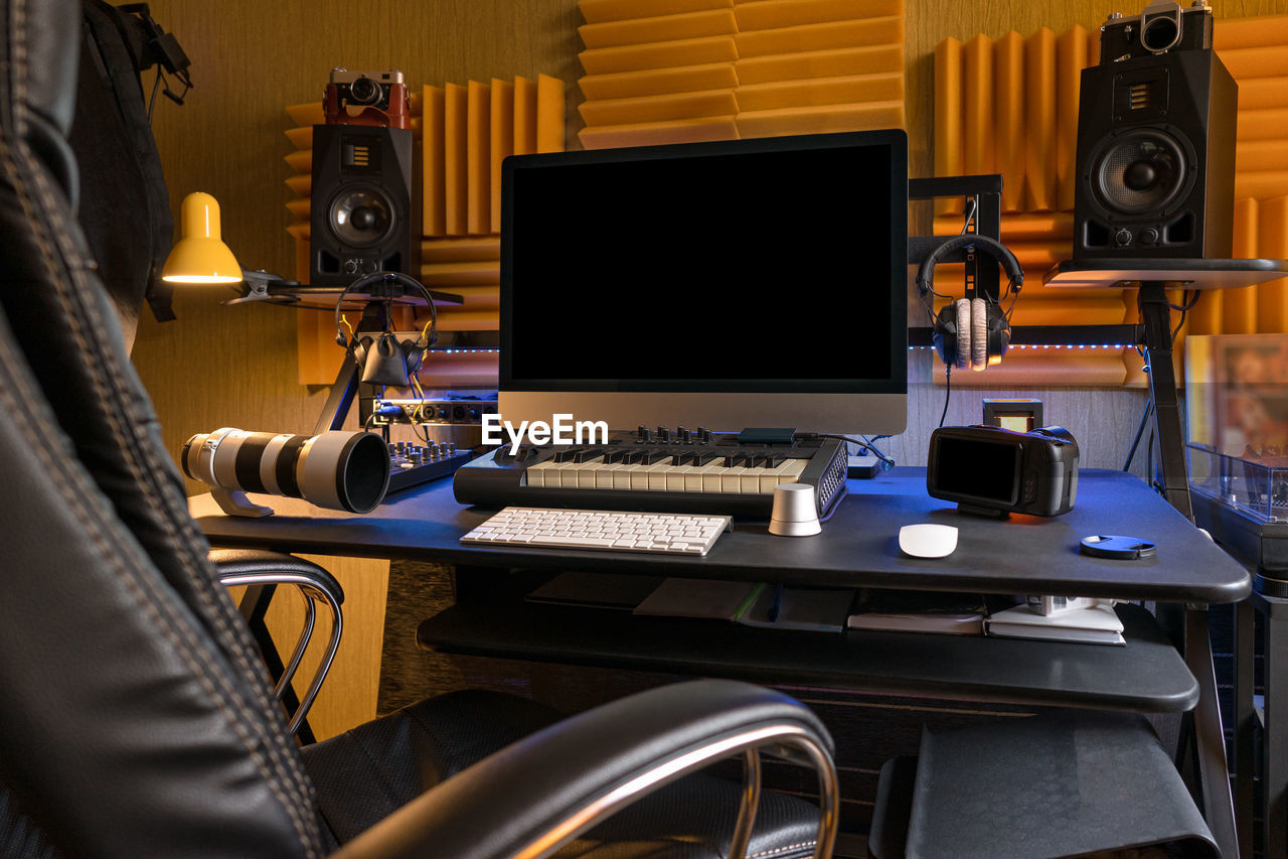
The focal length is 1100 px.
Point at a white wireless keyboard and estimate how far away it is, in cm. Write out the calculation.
Position in the image: (601, 531)
Endpoints: (461, 538), (727, 531)
Size in the image = sqrt((727 - 461)**2 + (538 - 531)**2) = 266 px
Real size ~ 27.9 cm
Distance = focal length * real size / size in the image = 1100 * 27.9 / 266 = 115.4 cm
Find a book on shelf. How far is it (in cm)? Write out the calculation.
Position in the image: (920, 611)
Endpoints: (850, 609), (1010, 604)
Size in the image = sqrt((1010 - 850)**2 + (609 - 604)**2) = 160 px
Real size ~ 17.9 cm
Distance = focal length * real size / size in the image = 1100 * 17.9 / 160 = 123.1 cm
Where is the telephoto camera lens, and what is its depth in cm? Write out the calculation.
Position in the image: (293, 466)
Endpoints: (182, 455), (387, 473)
Size in the image = sqrt((387 - 182)**2 + (473 - 455)**2) = 206 px
Real size ~ 24.0 cm
Distance = focal length * real size / size in the image = 1100 * 24.0 / 206 = 128.2 cm
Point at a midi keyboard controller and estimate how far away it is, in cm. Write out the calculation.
Position in the image: (657, 473)
Endpoints: (452, 481), (846, 462)
Size in the image = sqrt((846 - 452)**2 + (481 - 462)**2) = 394 px
Real size ~ 46.4 cm
Distance = focal length * real size / size in the image = 1100 * 46.4 / 394 = 129.5 cm
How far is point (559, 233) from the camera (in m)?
1.51
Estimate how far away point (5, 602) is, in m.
0.60
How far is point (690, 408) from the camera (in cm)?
144.9
